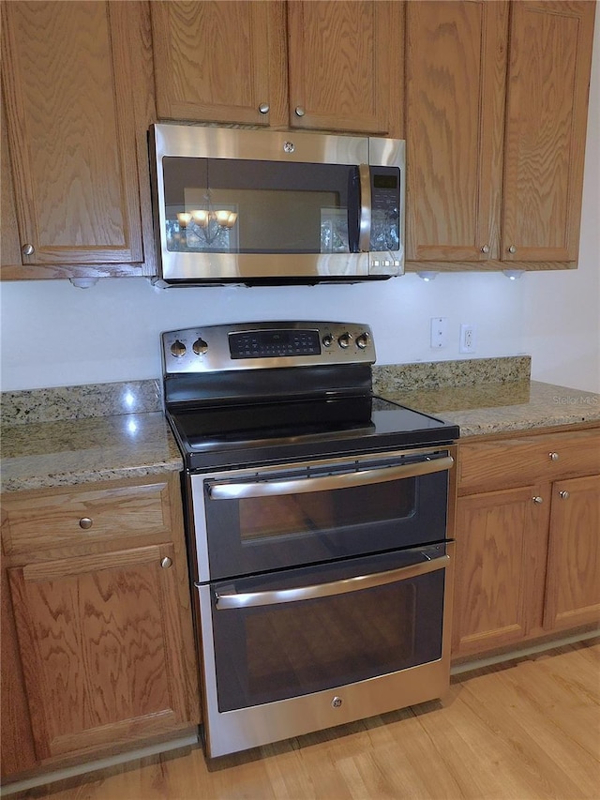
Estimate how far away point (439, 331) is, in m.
2.121
